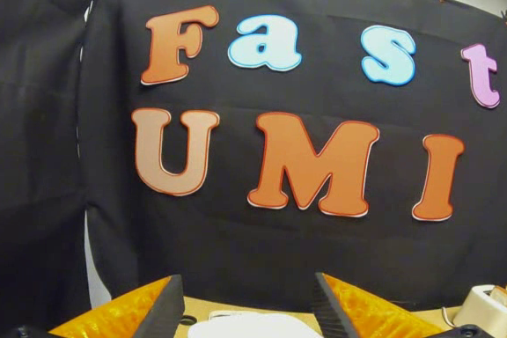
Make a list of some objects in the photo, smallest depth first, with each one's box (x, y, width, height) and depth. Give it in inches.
- orange letter: [412, 135, 53, 86], 28.6 in
- blue letter: [361, 26, 54, 60], 29.4 in
- orange letter: [247, 112, 132, 105], 30.7 in
- blue letter: [228, 15, 74, 56], 32.0 in
- orange letter: [141, 5, 77, 80], 34.4 in
- orange letter: [131, 108, 88, 88], 35.8 in

